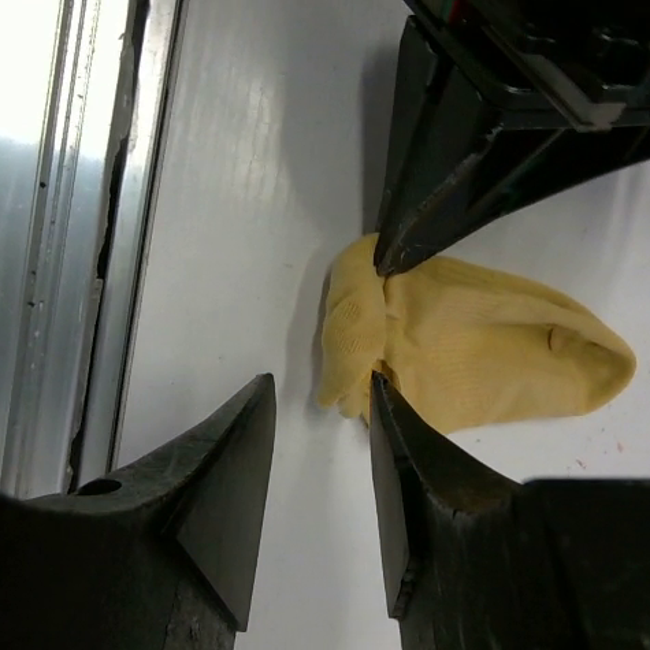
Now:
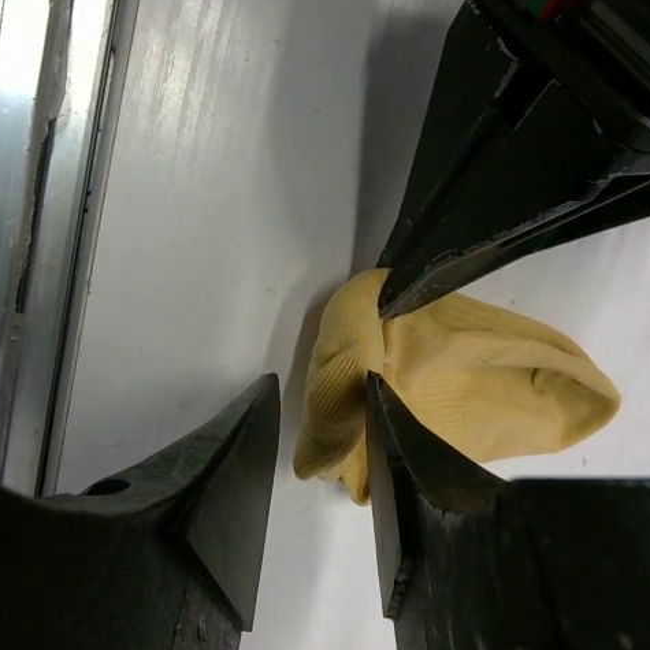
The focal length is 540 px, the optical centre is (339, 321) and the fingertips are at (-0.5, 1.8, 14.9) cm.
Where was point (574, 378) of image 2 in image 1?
[586, 338]
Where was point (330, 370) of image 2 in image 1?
[338, 315]
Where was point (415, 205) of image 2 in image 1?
[391, 178]
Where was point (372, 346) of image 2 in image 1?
[372, 295]
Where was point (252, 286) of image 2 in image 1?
[276, 262]
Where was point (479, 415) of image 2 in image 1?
[495, 373]
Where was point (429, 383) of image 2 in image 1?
[438, 340]
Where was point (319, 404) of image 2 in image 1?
[332, 342]
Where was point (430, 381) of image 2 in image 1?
[439, 338]
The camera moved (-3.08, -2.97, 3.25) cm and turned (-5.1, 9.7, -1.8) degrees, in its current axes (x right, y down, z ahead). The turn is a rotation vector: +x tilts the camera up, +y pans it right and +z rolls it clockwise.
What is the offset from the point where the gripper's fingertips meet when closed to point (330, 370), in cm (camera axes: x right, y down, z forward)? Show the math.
In image 1: (338, 315)
Lens distortion: small
With the camera's turn undone = (338, 315) rotated by (5.1, -9.7, 1.8) degrees = (246, 265)
Shift in y = 265 − 370 = -105 px
Pixels from centre = 265 − 321 = -56 px
Depth = (focal length × move down − pixels from centre × move ahead) / shift = (540 × (-2.97) − (-56) × 3.25) / (-105) = (-1603.8 − (-182)) / (-105) = -1421.8 / (-105) = 13.5 cm
Right of the camera = (x − centre x) × depth / focal length = (330 − 339) × 13.5 / 540 = -0.2 cm
Down from the camera = (y − centre y) × depth / focal length = (370 − 321) × 13.5 / 540 = 1.2 cm
From the fingertips = (right, down, depth) − fingertips = (-0.2, 1.2, 13.5) − (-0.5, 1.8, 14.9) = (0.3, -0.6, -1.4) cm
Would the fingertips close on that exact spot? maybe
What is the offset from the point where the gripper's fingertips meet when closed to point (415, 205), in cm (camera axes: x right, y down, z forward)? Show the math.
In image 1: (391, 178)
Lens distortion: small
With the camera's turn undone = (391, 178) rotated by (5.1, -9.7, 1.8) degrees = (305, 126)
Shift in x = 305 − 415 = -110 px
Pixels from centre = 305 − 339 = -34 px
Depth = (focal length × move right − pixels from centre × move ahead) / shift = (540 × (-3.08) − (-34) × 3.25) / (-110) = (-1663.2 − (-110.5)) / (-110) = -1552.7 / (-110) = 14.1 cm
Right of the camera = (x − centre x) × depth / focal length = (415 − 339) × 14.1 / 540 = 2.0 cm
Down from the camera = (y − centre y) × depth / focal length = (205 − 321) × 14.1 / 540 = -3.0 cm
From the fingertips = (right, down, depth) − fingertips = (2.0, -3.0, 14.1) − (-0.5, 1.8, 14.9) = (2.5, -4.8, -0.8) cm
Would the fingertips close on that exact spot? no
